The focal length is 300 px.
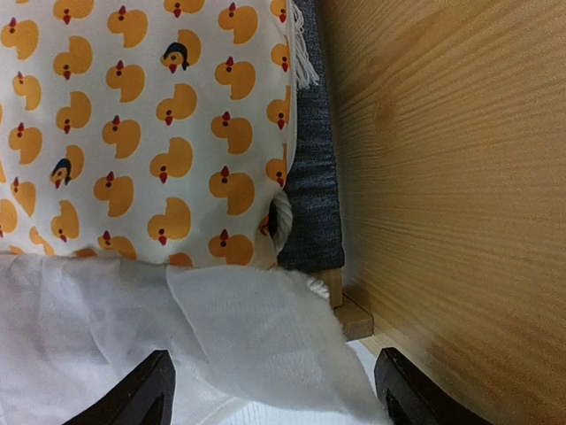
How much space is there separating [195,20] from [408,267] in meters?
0.129

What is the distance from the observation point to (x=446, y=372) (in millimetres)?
76

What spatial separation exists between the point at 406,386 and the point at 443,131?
7.0 cm

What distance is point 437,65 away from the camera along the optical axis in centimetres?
6.9

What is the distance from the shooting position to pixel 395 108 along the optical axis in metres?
0.094

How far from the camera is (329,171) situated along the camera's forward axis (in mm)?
138

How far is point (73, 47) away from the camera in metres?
0.099

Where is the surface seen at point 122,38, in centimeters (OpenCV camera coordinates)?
(-6.6, -7.5, 10.4)

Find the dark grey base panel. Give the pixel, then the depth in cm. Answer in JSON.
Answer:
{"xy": [314, 204], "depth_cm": 13.7}

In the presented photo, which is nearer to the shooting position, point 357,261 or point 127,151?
point 127,151

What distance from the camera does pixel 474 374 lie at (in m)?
0.063

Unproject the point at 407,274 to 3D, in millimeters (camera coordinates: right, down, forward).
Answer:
(46, 21, 99)

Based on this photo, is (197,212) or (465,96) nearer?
(465,96)

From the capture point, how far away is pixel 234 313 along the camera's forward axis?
0.111 m

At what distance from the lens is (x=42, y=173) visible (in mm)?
108

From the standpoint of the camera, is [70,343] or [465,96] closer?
[465,96]

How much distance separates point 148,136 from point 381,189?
9.7 cm

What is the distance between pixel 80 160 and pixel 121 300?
0.063m
